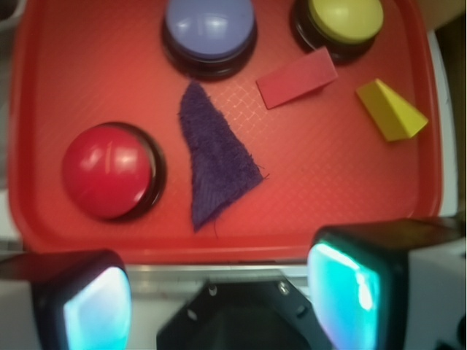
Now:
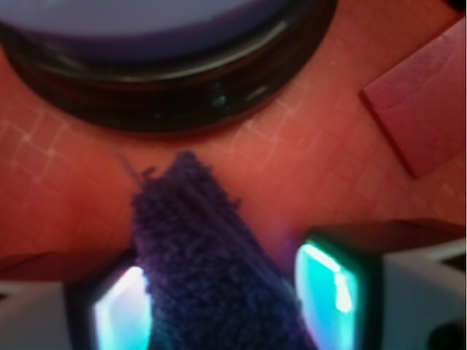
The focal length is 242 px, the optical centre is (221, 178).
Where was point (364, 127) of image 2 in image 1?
[254, 91]
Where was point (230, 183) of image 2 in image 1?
[212, 96]
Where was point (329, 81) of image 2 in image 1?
[247, 76]
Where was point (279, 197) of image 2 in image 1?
[225, 103]
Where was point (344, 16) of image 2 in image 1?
[257, 59]
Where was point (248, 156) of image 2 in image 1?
[219, 90]
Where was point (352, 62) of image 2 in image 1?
[255, 72]
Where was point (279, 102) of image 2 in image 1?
[231, 78]
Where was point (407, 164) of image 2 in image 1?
[265, 104]
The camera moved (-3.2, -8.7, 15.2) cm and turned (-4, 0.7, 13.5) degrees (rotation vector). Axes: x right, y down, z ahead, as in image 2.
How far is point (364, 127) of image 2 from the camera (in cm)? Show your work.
Match in image 1: (254, 91)
Lens distortion: small
With the camera's turn undone = (254, 91) rotated by (4, -0.7, -13.5) degrees = (228, 66)
Parallax in x = 228 - 364 = -136 px
Pixels from centre = 228 - 221 = 7 px
Depth = (focal length × move right - pixels from centre × move ahead) / parallax = (242 × (-3.2) - 7 × 15.2) / (-136) = (-774.4 - 106.4) / (-136) = -880.8 / (-136) = 6.5 cm
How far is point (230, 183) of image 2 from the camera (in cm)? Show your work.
Match in image 1: (212, 96)
Lens distortion: small
With the camera's turn undone = (212, 96) rotated by (4, -0.7, -13.5) degrees = (187, 82)
Parallax in y = 82 - 183 = -101 px
Pixels from centre = 82 - 178 = -96 px
Depth = (focal length × move down - pixels from centre × move ahead) / parallax = (242 × (-8.7) - (-96) × 15.2) / (-101) = (-2105.4 - (-1459.2)) / (-101) = -646.2 / (-101) = 6.4 cm
